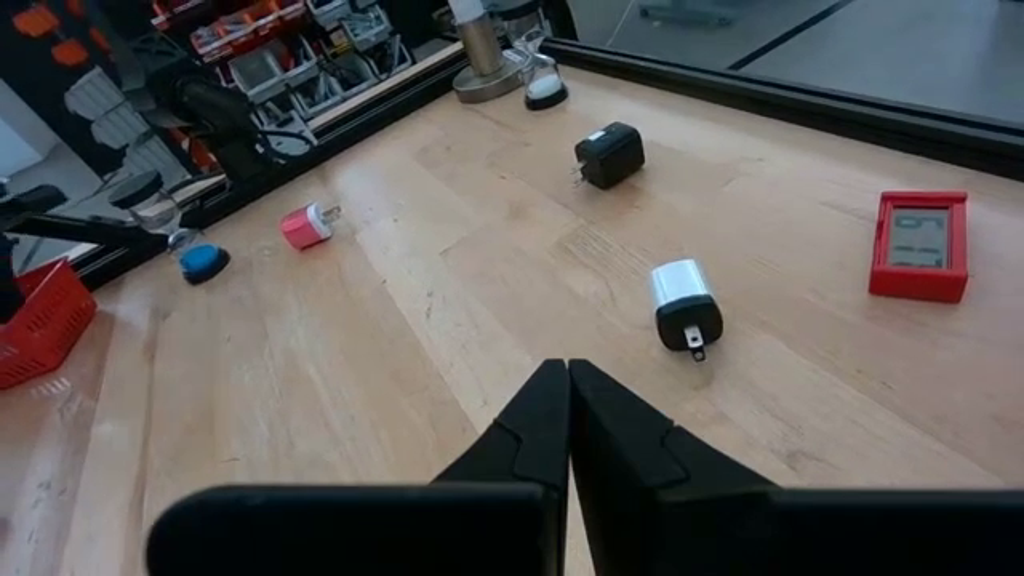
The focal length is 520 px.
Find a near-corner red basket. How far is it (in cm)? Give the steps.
Location: (44, 328)
Edge pixels: (26, 380), (68, 262)
Size in pixels = sqrt((68 - 26)**2 + (380 - 262)**2) = 125 px
True size ~ 11.0 cm
Distance = focal length * true size / size in pixels = 520 * 11.0 / 125 = 45.8 cm
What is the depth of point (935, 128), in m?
0.29
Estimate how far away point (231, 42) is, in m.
1.86
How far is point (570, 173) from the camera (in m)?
0.41
